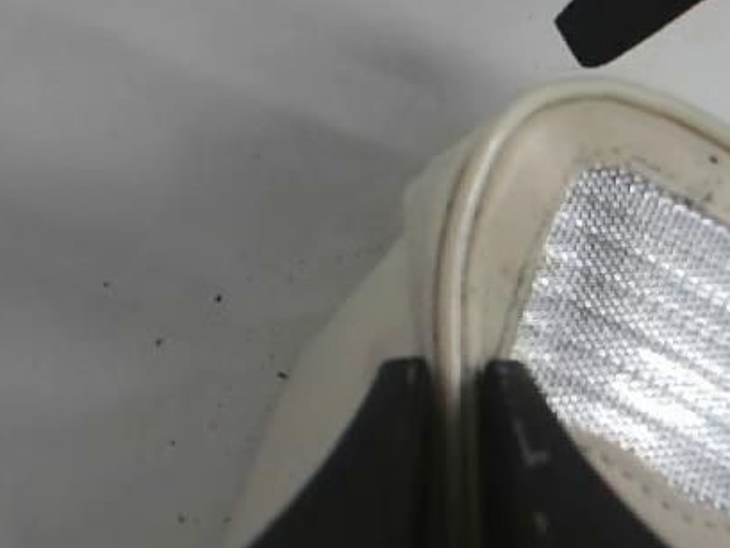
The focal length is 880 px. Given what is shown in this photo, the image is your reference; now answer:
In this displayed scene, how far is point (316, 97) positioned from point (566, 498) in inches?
8.70

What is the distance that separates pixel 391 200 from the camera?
283mm

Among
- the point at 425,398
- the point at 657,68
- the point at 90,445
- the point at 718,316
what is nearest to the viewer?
the point at 425,398

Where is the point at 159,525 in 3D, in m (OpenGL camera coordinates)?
(-0.054, -0.067, -0.250)

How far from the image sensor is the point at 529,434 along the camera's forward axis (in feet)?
0.315

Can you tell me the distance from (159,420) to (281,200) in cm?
7.3

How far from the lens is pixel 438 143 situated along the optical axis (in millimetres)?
291

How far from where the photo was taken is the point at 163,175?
273 millimetres

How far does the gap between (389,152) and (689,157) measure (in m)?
0.147

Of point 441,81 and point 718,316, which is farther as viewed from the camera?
point 441,81

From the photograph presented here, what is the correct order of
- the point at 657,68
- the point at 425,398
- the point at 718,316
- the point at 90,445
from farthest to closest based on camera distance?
the point at 657,68 > the point at 90,445 > the point at 718,316 > the point at 425,398

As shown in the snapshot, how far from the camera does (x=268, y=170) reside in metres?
0.279

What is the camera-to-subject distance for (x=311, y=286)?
272mm

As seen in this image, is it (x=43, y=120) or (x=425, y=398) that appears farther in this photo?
(x=43, y=120)

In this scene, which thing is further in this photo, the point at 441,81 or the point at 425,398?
the point at 441,81

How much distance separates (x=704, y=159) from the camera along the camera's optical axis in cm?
15.1

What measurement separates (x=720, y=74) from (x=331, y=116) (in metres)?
0.158

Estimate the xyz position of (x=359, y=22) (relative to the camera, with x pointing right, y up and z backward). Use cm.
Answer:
(-0.2, 8.7, -29.7)

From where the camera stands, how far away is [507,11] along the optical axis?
12.22 inches

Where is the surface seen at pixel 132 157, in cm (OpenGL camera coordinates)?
(-7.1, 3.6, -27.3)

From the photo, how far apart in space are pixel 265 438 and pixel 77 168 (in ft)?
0.320

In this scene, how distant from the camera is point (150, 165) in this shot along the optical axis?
0.897ft

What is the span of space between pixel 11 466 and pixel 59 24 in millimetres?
132
